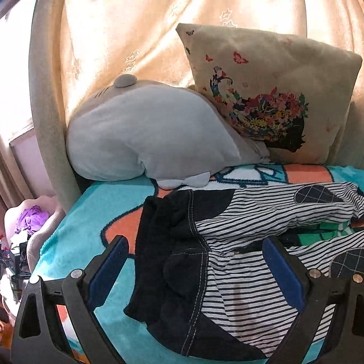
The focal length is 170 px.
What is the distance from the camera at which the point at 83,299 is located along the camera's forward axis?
0.169ft

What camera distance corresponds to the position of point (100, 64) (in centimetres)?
27.5

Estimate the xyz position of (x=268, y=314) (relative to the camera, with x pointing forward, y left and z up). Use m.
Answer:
(0.122, -0.087, -0.138)

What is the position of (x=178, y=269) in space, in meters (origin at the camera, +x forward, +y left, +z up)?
(0.168, 0.005, -0.093)

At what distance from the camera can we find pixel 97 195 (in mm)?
332

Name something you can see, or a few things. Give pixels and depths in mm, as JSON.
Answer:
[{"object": "turquoise star-print fleece blanket", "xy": [91, 207], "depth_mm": 300}]

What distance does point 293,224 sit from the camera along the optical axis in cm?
19.4

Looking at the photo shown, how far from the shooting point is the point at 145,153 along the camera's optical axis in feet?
1.004

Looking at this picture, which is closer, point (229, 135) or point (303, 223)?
point (303, 223)

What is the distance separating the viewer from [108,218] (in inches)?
10.78

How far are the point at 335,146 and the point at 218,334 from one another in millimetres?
495

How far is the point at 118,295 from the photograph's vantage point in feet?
0.540

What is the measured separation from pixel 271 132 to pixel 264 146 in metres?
0.051

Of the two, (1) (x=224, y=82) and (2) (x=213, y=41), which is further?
(1) (x=224, y=82)

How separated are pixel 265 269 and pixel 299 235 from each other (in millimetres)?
81

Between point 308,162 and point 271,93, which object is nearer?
point 271,93

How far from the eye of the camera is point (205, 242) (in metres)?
0.209

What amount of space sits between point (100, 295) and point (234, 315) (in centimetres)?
13.6
